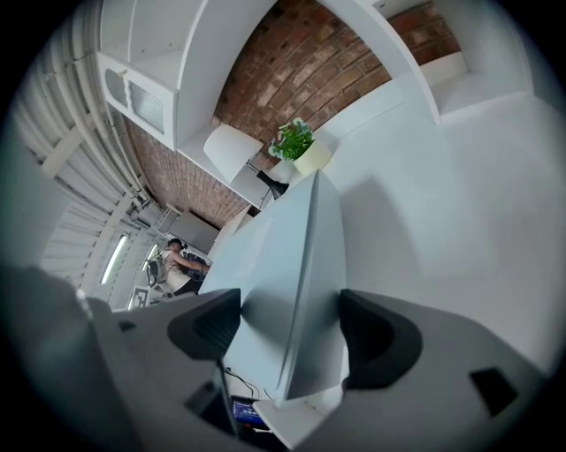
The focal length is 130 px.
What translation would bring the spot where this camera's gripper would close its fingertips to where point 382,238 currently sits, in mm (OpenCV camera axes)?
(132, -34, 49)

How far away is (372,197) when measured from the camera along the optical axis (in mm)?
201

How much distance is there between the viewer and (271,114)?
0.501 metres

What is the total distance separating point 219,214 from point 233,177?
4.937 feet

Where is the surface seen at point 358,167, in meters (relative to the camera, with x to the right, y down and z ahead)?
(0.161, -0.131, 0.269)

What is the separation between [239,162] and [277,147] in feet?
0.465

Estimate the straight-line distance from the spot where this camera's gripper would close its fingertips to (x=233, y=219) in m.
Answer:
1.506

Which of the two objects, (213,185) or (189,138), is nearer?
(189,138)

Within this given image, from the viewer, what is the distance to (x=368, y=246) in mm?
166

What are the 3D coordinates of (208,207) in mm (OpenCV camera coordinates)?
(-1113, -230, 1674)

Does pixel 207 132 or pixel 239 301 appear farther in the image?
pixel 207 132

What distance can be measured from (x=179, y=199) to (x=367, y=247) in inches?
99.78

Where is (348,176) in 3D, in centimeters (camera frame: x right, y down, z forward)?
(13.9, -11.3, 28.5)

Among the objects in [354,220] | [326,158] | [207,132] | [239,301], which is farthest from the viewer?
[207,132]

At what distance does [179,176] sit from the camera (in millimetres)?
1211

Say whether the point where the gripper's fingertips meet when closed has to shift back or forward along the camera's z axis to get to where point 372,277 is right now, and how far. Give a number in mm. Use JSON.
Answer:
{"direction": "forward", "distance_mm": 33}

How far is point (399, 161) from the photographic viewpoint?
18.5cm

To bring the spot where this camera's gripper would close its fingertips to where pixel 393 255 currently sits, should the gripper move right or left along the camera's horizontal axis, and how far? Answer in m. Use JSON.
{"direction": "right", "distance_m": 0.134}

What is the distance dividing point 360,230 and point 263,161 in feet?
2.319

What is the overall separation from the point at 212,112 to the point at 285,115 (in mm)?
359

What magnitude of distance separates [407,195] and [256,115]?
68.9cm

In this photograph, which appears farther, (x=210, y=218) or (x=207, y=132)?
(x=210, y=218)

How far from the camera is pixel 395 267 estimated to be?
12.5cm

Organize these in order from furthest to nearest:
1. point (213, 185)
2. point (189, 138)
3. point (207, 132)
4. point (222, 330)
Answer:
point (213, 185), point (207, 132), point (189, 138), point (222, 330)

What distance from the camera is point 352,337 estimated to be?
6.1 centimetres

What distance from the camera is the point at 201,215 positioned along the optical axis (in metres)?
2.084

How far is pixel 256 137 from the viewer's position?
24.85 inches
